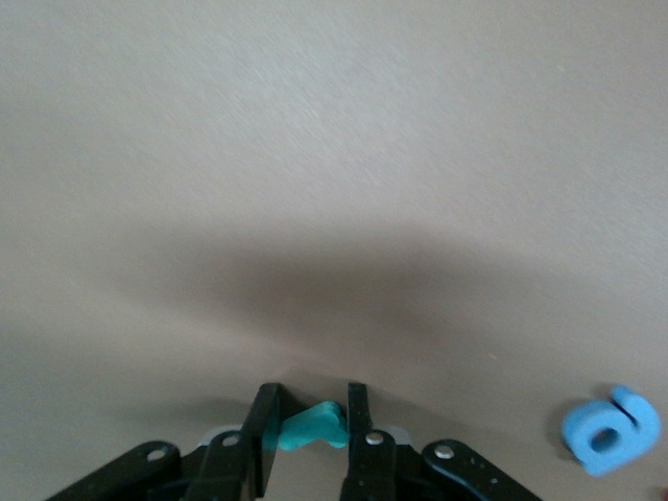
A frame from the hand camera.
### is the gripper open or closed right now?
partly open, gripping something

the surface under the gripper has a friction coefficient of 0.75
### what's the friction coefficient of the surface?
0.75

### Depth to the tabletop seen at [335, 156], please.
5.6 inches

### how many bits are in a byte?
eight bits

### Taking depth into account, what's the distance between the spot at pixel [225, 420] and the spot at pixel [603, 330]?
5.9 inches

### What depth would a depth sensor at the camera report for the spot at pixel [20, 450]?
6.3 inches

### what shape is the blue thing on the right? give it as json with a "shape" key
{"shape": "rounded loop with a curved tail, like a 6 or a letter"}

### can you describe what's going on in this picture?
a black two-fingered gripper is holding a small teal piece over a plain beige-grey surface. a blue piece with a hole in it lies off to the right, and a soft shadow falls across the middle.

